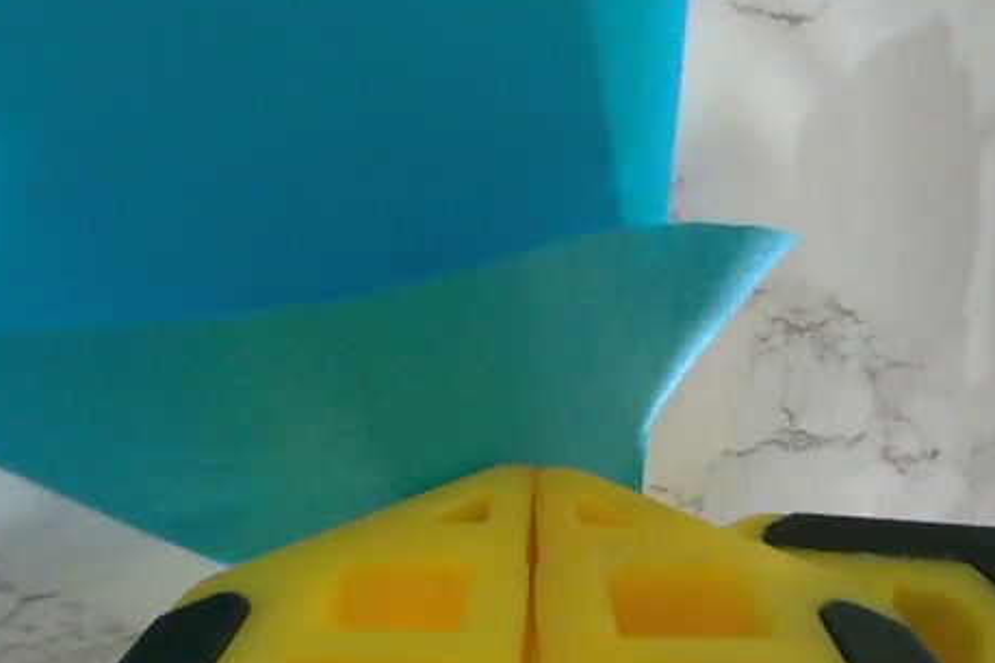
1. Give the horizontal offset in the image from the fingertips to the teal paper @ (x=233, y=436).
left by 2.9cm
